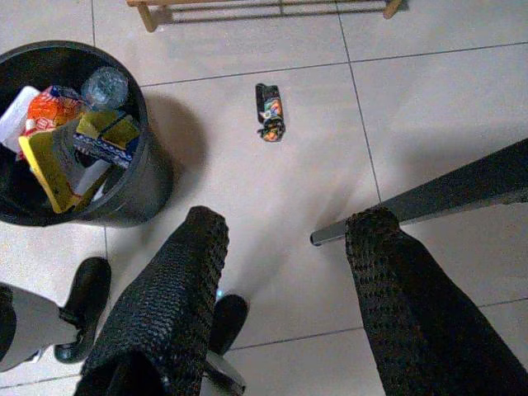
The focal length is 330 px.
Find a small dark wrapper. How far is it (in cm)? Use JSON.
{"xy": [270, 110], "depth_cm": 67.5}
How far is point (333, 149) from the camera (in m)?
0.690
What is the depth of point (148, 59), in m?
0.714
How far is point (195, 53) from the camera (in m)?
0.720
